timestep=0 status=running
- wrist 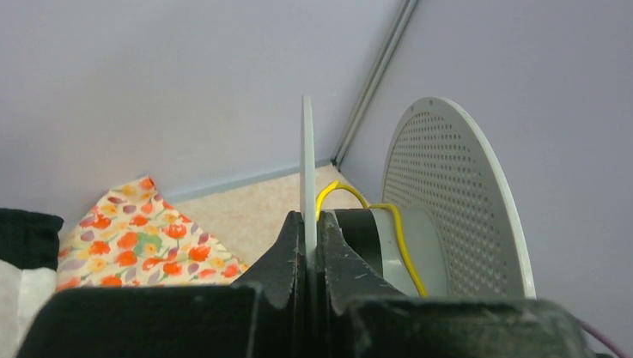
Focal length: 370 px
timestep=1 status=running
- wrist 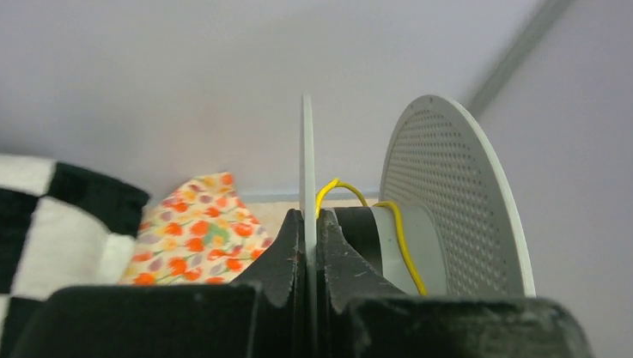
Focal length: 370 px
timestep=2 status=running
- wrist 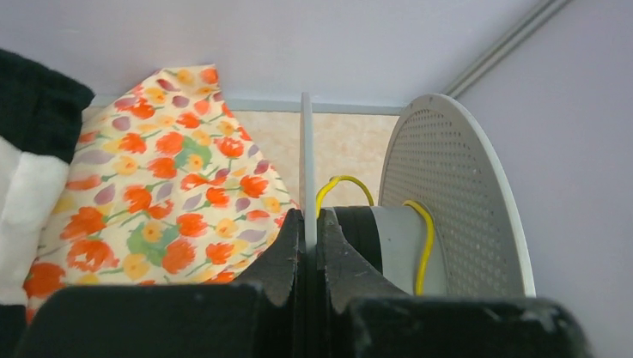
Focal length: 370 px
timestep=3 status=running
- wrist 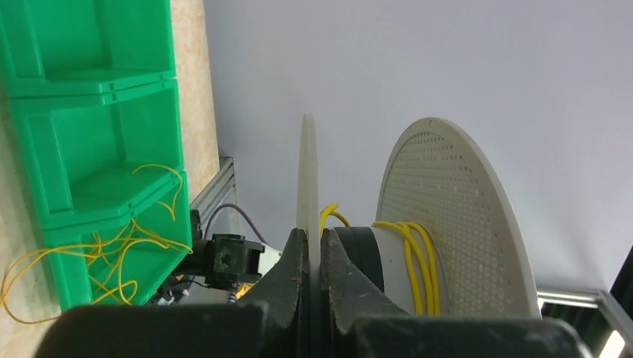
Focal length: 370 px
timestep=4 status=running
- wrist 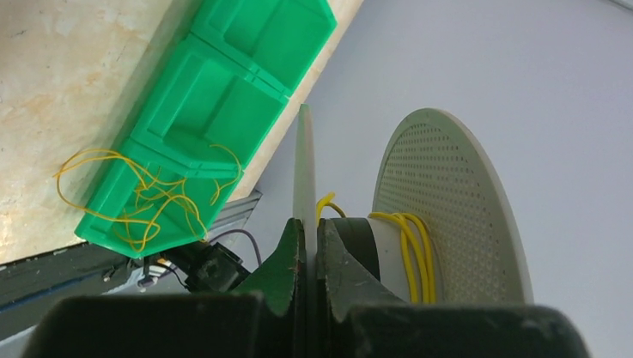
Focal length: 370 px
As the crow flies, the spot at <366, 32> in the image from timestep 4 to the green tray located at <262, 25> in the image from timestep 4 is 0.396 metres.
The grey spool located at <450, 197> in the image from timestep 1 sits 0.154 metres from the camera.
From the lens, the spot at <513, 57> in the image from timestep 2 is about 0.760 metres away.
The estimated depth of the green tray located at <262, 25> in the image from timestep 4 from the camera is 0.493 metres.
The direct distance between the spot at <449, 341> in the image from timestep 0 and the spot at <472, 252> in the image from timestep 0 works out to 0.112 metres.
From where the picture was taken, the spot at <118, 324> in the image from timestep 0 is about 0.035 metres away.
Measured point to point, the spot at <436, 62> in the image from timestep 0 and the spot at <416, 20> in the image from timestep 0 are 0.115 metres apart.
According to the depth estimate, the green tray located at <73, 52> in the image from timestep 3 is 0.386 metres from the camera.
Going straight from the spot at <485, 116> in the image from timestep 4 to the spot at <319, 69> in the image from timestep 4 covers 0.360 metres.
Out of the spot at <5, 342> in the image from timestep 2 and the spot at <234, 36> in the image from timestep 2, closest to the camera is the spot at <5, 342> in the image from timestep 2.
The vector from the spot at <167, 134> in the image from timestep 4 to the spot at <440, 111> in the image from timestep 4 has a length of 0.337 metres.
